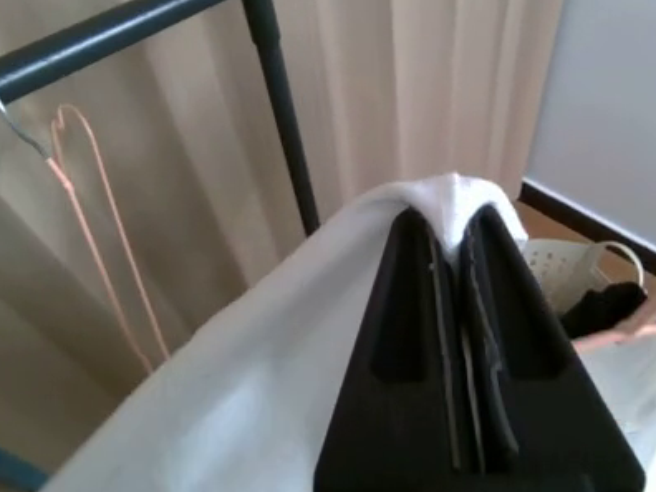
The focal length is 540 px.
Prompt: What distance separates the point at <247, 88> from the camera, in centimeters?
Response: about 70.3 cm

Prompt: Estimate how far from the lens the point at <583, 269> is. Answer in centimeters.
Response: about 125.8 cm

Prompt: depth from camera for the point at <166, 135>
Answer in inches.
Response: about 25.8 in

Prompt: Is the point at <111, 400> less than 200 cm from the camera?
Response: yep

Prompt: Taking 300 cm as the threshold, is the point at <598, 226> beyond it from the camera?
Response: nope

